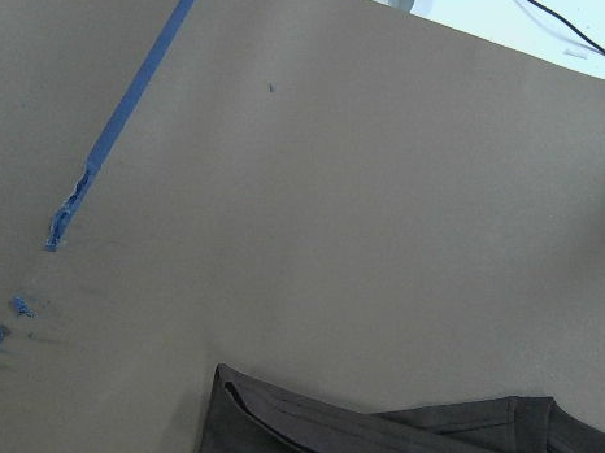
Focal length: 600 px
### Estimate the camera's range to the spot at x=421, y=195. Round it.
about 38cm

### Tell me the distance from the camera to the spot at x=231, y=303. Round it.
about 33cm

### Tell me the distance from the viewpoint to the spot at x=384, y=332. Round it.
about 34cm

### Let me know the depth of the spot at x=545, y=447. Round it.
about 32cm

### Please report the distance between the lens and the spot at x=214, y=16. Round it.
about 42cm

